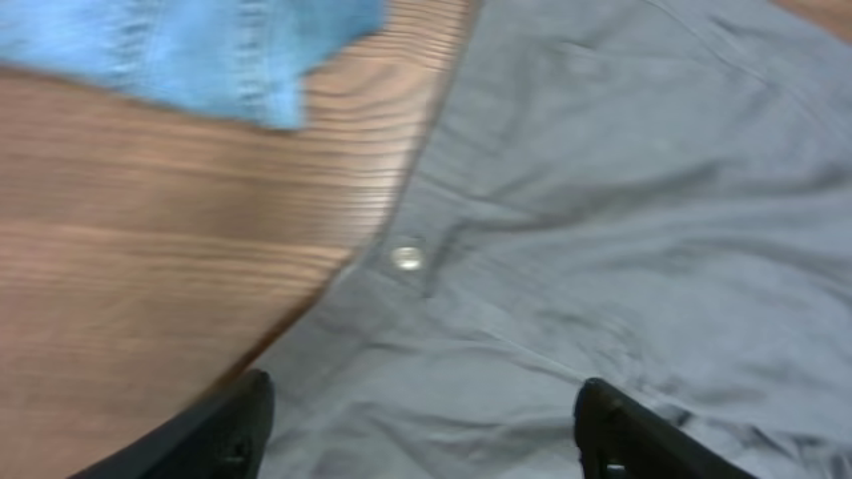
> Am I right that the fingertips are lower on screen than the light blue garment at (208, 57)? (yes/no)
Yes
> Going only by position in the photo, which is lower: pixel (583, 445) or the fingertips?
Pixel (583, 445)
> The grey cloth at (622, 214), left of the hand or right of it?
right
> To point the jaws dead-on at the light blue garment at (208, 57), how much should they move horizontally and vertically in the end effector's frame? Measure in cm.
11.6 left, then 5.9 up
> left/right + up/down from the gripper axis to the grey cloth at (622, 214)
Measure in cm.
14.1 right, then 4.8 down
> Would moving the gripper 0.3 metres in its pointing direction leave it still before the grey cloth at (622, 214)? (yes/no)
No
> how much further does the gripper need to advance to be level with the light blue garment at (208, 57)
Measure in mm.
176
